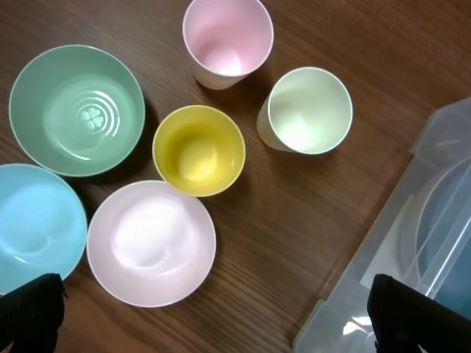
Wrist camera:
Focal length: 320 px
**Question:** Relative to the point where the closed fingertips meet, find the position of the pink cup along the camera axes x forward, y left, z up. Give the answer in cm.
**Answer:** (22.1, -1.1, 18.6)

